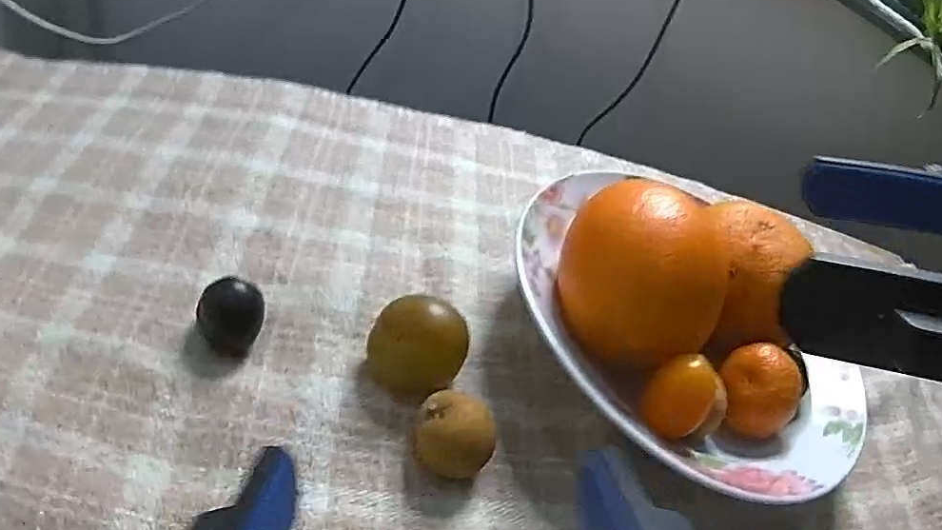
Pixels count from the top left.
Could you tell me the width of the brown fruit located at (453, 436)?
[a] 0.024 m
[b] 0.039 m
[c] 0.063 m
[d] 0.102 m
a
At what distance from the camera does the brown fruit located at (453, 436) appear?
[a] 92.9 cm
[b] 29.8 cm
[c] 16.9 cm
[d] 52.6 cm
c
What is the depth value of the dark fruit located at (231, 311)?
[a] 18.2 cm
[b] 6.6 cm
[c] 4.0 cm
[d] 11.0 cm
a
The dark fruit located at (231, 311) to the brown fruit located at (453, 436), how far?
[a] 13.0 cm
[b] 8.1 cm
b
